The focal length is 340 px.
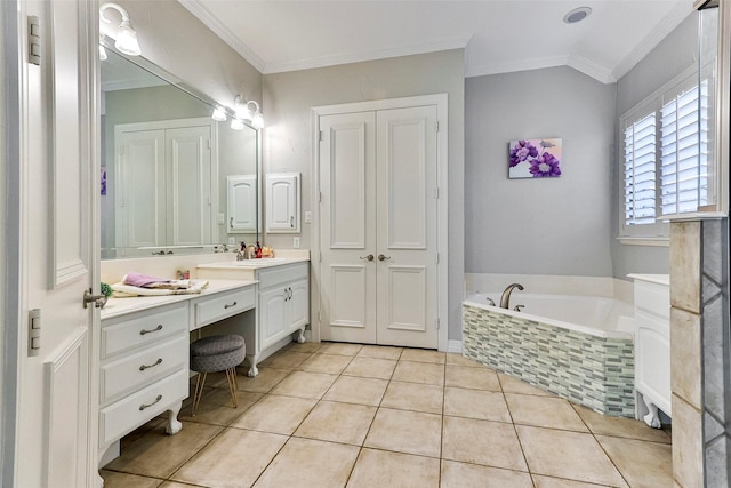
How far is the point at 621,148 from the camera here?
3250 mm

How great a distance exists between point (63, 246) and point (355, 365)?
2333mm

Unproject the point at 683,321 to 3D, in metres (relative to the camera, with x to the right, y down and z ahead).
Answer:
(1.07, 0.26, 1.14)

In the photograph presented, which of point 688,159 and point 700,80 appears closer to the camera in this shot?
point 700,80

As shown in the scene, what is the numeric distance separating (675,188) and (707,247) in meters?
1.89

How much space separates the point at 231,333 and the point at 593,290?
3463 mm

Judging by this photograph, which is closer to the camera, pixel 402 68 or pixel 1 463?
pixel 1 463

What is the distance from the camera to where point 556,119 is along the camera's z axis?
3496mm

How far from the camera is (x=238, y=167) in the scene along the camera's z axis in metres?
3.19

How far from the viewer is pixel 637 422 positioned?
199 centimetres

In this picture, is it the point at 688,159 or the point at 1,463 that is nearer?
the point at 1,463

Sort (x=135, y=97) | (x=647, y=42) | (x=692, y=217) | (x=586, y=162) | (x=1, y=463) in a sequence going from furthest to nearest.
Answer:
(x=586, y=162), (x=647, y=42), (x=135, y=97), (x=692, y=217), (x=1, y=463)

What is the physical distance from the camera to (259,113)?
3479mm

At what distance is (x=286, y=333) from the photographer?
3047 millimetres

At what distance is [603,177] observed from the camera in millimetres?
3402

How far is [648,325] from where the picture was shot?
1891mm

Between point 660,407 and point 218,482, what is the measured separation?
2230mm

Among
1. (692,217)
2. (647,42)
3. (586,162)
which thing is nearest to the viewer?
(692,217)

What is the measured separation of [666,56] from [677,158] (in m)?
0.88

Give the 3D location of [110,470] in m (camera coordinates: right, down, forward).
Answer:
(-1.20, 1.06, 1.59)

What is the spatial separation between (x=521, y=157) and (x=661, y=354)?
232cm

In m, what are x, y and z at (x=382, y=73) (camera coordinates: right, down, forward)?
(0.16, -1.68, 3.34)

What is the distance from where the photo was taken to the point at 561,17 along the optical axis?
2.81 m
